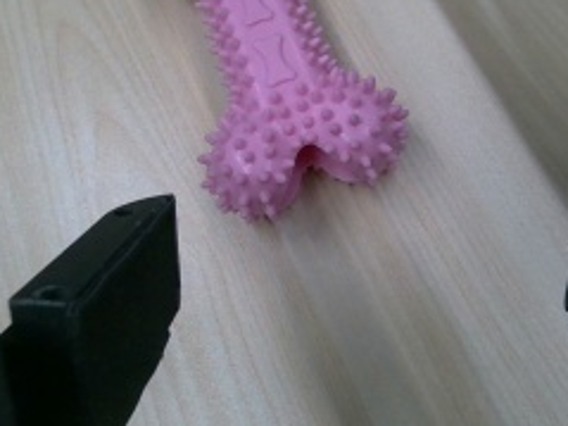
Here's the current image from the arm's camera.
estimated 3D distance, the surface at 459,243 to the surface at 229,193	7 cm.
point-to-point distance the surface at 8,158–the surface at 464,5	16 cm.
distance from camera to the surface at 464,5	17 cm.
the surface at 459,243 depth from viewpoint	15 cm.
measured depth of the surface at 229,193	14 cm.
